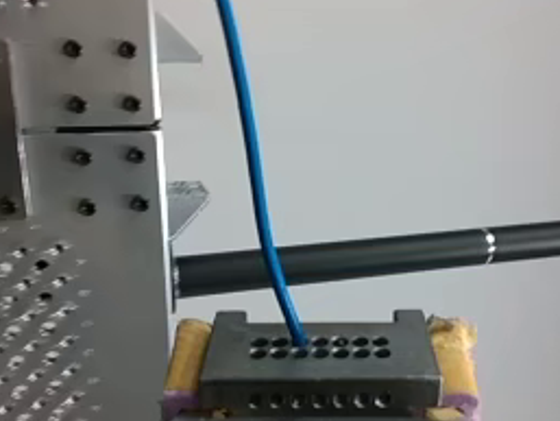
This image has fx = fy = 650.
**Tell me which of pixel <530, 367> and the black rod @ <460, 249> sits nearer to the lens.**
black rod @ <460, 249>

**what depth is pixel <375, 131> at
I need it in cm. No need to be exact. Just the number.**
119

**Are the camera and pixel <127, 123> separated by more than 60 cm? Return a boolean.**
false

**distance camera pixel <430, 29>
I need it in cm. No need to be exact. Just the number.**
117

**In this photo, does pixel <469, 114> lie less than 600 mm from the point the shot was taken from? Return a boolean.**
false

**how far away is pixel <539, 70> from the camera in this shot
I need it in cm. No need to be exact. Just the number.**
124

